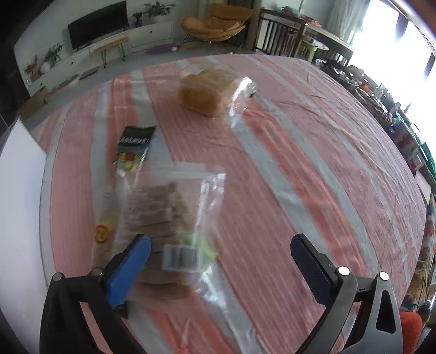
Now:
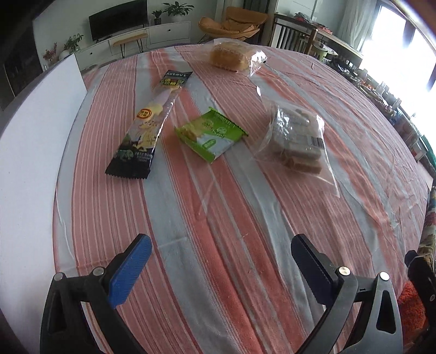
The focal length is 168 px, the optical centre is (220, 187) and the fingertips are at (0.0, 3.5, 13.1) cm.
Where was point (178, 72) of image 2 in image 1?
[137, 130]
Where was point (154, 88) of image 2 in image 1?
[110, 167]
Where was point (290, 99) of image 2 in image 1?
[284, 160]
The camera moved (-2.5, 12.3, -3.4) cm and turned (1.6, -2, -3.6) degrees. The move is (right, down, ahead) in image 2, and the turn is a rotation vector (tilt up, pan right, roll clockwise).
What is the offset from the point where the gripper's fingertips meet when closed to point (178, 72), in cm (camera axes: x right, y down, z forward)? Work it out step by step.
Same point in image 1: (137, 130)
Lens distortion: too large to triangulate
Depth ≈ 23.5 cm
Right of the camera ≈ -7.3 cm
Down from the camera ≈ -20.0 cm
From the fingertips = (right, down, depth) - fingertips = (-7.3, -20.0, 23.5) - (0.0, 3.5, 13.1) = (-7.3, -23.5, 10.4) cm
Would the fingertips close on that exact spot? no
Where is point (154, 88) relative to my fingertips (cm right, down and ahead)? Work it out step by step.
Same point in image 1: (110, 167)
Lens distortion: too large to triangulate
Depth ≈ 21.6 cm
Right of the camera ≈ -10.2 cm
Down from the camera ≈ -15.4 cm
From the fingertips = (right, down, depth) - fingertips = (-10.2, -15.4, 21.6) - (0.0, 3.5, 13.1) = (-10.2, -18.9, 8.5) cm
Would the fingertips close on that exact spot? no
